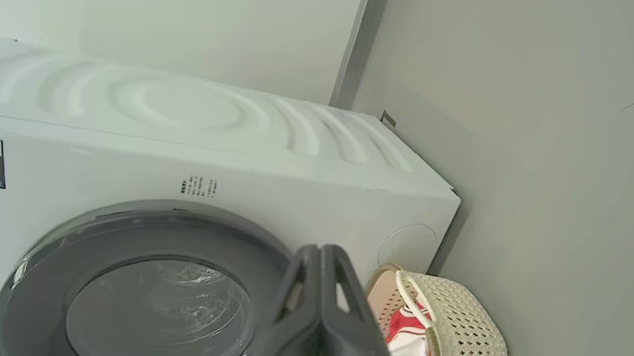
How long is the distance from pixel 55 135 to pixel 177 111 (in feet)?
0.648

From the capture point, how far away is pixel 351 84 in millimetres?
1149

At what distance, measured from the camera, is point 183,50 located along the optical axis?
3.384 ft

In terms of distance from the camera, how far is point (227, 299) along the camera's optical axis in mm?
669

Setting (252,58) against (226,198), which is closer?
(226,198)

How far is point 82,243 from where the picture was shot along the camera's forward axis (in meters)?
0.523

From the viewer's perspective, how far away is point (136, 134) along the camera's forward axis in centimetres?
55.0

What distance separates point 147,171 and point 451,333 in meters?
0.430

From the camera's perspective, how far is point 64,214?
53.8 centimetres

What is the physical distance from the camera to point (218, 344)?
717mm

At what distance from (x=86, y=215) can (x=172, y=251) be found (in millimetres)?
115

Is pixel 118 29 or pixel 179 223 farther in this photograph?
pixel 118 29

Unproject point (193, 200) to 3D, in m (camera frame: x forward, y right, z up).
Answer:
(0.564, -0.163, -0.029)

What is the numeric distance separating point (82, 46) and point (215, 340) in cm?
71.7

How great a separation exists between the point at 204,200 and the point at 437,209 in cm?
34.1

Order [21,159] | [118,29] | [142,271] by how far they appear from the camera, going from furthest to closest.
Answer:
[118,29]
[142,271]
[21,159]

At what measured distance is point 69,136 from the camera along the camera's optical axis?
50.8 centimetres

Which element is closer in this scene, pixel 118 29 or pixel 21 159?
pixel 21 159

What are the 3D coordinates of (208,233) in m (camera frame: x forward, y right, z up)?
(0.535, -0.138, -0.069)

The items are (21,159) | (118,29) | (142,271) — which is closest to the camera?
(21,159)

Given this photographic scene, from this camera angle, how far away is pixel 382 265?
2.145 ft

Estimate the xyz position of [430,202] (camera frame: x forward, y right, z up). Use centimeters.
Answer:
(64.0, 17.0, -3.7)

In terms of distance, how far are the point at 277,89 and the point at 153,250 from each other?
650 millimetres
